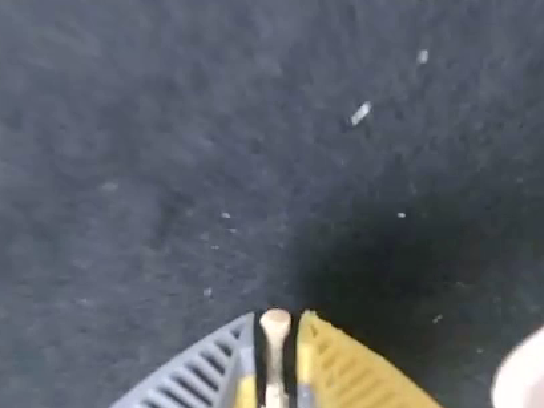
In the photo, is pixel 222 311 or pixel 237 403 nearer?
pixel 237 403

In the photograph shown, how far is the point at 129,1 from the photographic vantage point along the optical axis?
111 mm

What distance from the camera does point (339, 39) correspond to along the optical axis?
0.367ft

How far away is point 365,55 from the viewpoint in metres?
0.113

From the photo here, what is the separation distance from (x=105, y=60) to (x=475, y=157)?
0.242 ft

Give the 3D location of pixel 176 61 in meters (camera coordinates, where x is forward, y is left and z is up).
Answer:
(0.115, 0.018, 0.026)

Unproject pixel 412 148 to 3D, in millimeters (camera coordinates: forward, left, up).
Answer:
(120, -28, 11)

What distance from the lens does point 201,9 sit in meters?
0.111

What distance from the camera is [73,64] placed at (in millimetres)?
117

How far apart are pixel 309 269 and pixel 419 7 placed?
58mm

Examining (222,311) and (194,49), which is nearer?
(194,49)

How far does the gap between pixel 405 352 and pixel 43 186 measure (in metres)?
0.089

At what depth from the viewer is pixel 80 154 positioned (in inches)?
4.89

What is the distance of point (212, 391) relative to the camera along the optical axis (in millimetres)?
104

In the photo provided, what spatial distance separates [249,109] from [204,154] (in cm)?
1.3

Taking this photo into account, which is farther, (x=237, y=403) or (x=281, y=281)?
(x=281, y=281)

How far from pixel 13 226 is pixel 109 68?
0.139ft

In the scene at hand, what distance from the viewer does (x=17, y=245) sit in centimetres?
13.4

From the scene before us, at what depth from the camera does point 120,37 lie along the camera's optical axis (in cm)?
11.4

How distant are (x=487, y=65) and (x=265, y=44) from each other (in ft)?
0.136

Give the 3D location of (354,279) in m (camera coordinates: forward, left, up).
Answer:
(0.133, -0.018, -0.017)
